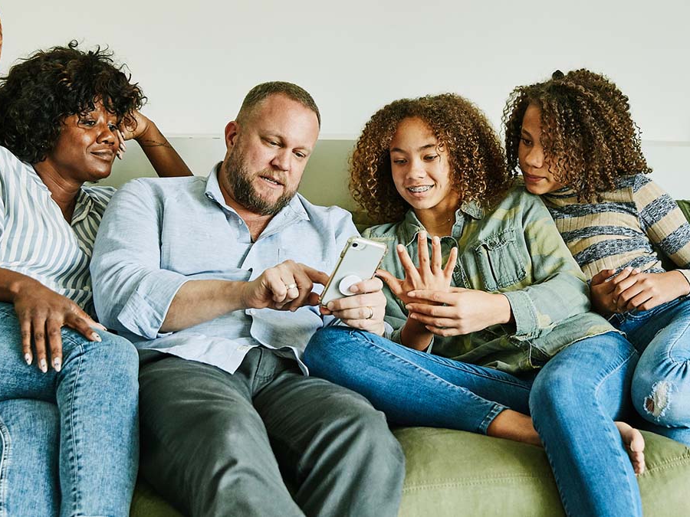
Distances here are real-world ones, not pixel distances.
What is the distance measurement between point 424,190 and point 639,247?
0.53 meters

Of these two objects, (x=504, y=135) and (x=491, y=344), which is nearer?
(x=491, y=344)

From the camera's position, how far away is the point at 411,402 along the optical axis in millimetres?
1531

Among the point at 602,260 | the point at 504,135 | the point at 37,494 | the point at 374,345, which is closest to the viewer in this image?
the point at 37,494

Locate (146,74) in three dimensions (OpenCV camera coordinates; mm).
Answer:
(-633, -585, 2470)

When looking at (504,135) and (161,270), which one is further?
(504,135)

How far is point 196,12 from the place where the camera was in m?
2.46

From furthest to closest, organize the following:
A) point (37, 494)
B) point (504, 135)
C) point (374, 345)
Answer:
point (504, 135) → point (374, 345) → point (37, 494)

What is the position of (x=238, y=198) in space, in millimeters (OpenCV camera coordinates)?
(-246, -138, 1791)

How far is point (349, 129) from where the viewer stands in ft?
8.37

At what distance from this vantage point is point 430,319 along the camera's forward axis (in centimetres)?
161

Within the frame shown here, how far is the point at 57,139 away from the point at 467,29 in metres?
1.39

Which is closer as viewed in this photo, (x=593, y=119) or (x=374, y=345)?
(x=374, y=345)

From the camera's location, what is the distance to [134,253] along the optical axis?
5.25 ft

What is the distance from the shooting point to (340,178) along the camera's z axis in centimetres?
229

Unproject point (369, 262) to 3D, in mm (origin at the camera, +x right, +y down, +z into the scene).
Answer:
(47, 7, 1473)

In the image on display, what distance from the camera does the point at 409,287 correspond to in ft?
5.40

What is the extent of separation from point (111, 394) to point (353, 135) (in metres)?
1.44

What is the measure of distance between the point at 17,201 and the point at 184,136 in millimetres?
706

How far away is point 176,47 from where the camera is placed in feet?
8.10

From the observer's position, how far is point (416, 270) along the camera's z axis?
1.64 m

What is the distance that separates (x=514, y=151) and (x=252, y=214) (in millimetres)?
744

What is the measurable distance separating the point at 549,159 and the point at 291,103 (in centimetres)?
64
